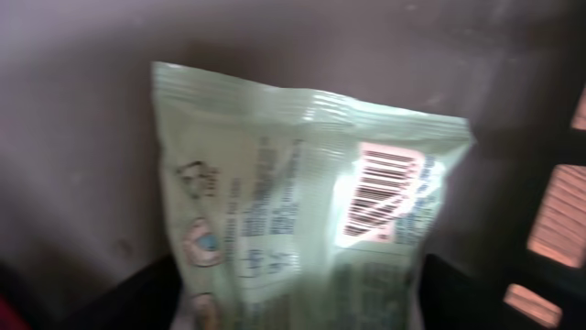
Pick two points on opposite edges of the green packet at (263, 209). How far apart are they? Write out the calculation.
True span ≈ 7.3 cm
Endpoints: (164, 192), (421, 238)
Span in pixels = sqrt((421 - 164)^2 + (238 - 192)^2) = 261 px
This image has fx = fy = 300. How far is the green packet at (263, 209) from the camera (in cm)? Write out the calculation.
Distance from the camera = focal length * true span / span in pixels = 300 * 7.3 / 261 = 8.4 cm
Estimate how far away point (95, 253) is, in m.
0.099
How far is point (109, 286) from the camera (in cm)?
10.1
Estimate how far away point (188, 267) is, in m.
0.078
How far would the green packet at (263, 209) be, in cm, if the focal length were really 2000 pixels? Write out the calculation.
Distance from the camera = focal length * true span / span in pixels = 2000 * 7.3 / 261 = 55.9 cm
